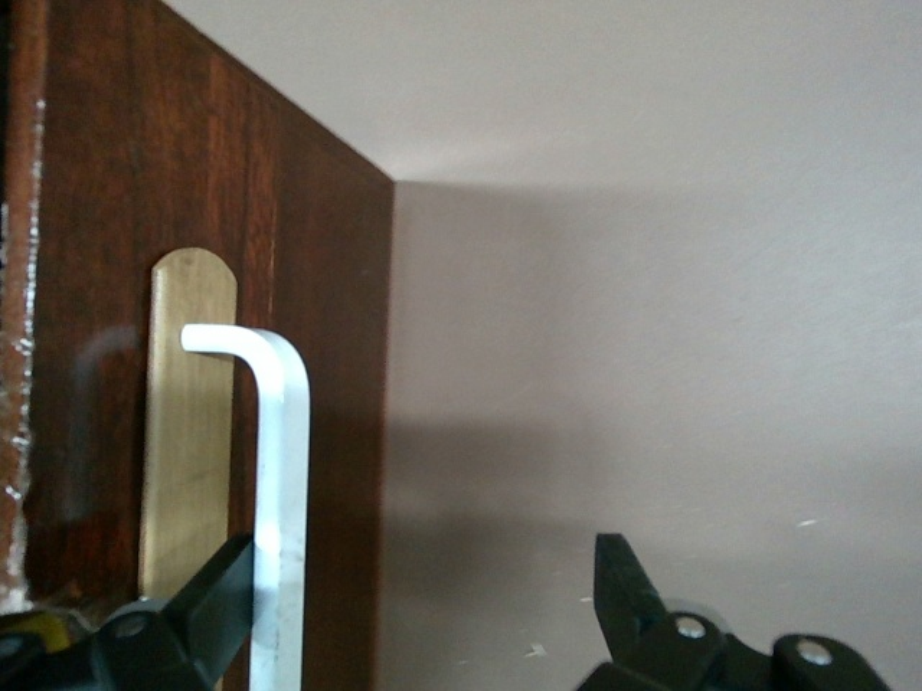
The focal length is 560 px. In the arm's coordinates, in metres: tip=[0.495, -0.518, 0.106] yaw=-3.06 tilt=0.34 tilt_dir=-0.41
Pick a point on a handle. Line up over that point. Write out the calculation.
Handle: at (280, 533)
Going straight down, the gripper lands at: (514, 492)
Error right in the picture ≈ -0.027 m
Error up in the picture ≈ 0.015 m (as if seen from straight overhead; perspective puts the point's pixel below the landing spot)
Picture right, in the arm's axes = (cos(yaw), sin(yaw)) = (cos(-3.06), sin(-3.06)) = (-0.997, -0.082)
Picture up, in the arm's axes = (-sin(yaw), cos(yaw)) = (0.082, -0.997)
Move = error right × picture right + error up × picture up = -0.027 × (-0.997, -0.082) + 0.015 × (0.082, -0.997) = (0.028, -0.013) m
Goal = tip + move = (0.495, -0.518) + (0.028, -0.013) = (0.523, -0.531) m
Distance to move = √(0.028² + (-0.013)²) = 0.031 m
Lined up before the move (within 0.02 m)? 0.031 ≥ 0.02, so no
